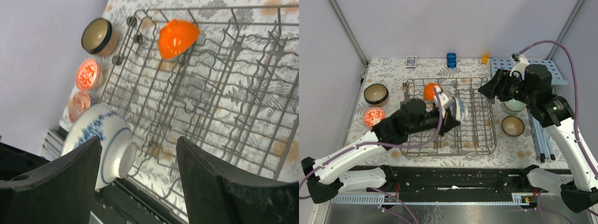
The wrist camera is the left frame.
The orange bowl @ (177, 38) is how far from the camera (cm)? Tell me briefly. The distance from the camera to the orange bowl @ (177, 38) is 48.3 cm.
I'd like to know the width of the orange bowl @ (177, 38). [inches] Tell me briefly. The width of the orange bowl @ (177, 38) is 4.1 in.
